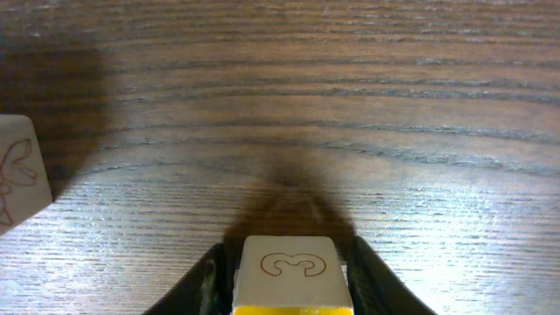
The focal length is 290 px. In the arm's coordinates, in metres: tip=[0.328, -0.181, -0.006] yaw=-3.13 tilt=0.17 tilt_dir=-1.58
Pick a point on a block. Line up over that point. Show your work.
Block: pixel (26, 197)
Going straight down, the gripper lands at: (277, 258)
Offset right in the image ~ -0.076 m
Offset up in the image ~ 0.023 m
Image right, in the arm's axes = (cos(yaw), sin(yaw)) = (cos(-3.13), sin(-3.13)) = (-1.000, -0.012)
Image up, in the arm's axes = (-sin(yaw), cos(yaw)) = (0.012, -1.000)
Move = offset right * image right + offset up * image up = -0.076 * (-1.000, -0.012) + 0.023 * (0.012, -1.000) = (0.076, -0.022) m
Goal = tip + move = (0.328, -0.181) + (0.076, -0.022) = (0.404, -0.203) m
Length of the move = sqrt(0.076**2 + (-0.022)**2) = 0.079 m
Lined up already (within 0.02 m)? 0.079 >= 0.02, so no
